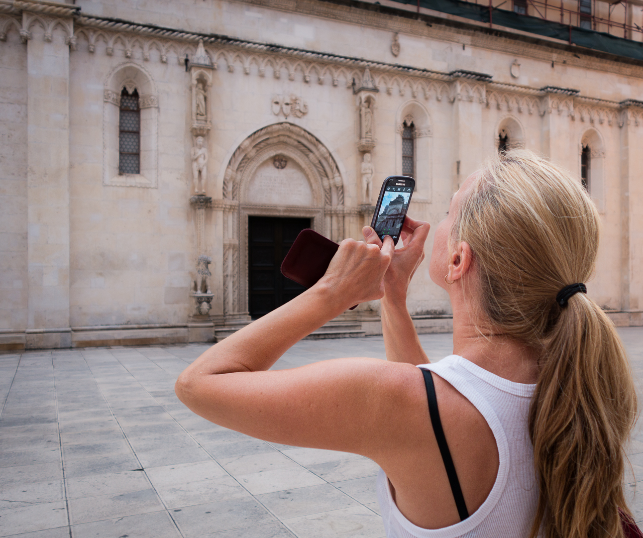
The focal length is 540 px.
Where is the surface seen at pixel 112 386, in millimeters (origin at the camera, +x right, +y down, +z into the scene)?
(-2971, 1666, 7668)

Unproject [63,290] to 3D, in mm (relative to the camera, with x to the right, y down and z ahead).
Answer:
(-5675, 474, 11828)

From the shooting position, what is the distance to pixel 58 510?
3.51 meters

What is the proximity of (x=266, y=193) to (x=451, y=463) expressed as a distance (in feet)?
45.7

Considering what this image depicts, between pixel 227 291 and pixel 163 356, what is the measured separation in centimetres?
323

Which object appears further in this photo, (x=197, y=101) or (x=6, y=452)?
(x=197, y=101)

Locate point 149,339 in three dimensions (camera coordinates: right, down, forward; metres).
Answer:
(-4.03, 1.65, 12.66)

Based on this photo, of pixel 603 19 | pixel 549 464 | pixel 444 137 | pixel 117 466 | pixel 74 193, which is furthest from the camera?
pixel 603 19

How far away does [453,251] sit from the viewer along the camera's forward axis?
3.82 ft

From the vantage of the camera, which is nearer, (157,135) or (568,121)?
(157,135)

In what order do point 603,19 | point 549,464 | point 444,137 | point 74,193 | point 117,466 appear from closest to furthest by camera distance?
point 549,464, point 117,466, point 74,193, point 444,137, point 603,19

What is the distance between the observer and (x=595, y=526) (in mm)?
1049

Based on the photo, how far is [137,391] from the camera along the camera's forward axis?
7328mm

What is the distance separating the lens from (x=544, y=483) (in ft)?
3.37

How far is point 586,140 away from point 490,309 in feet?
66.1

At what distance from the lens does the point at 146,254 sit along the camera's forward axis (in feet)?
42.2

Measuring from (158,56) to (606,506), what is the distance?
13956 millimetres

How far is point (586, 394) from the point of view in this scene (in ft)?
3.30

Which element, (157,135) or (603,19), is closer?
(157,135)

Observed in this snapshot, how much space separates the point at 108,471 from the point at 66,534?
108 centimetres

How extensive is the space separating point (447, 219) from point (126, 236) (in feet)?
40.9

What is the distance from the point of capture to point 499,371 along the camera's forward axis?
109cm

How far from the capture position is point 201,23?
1338cm
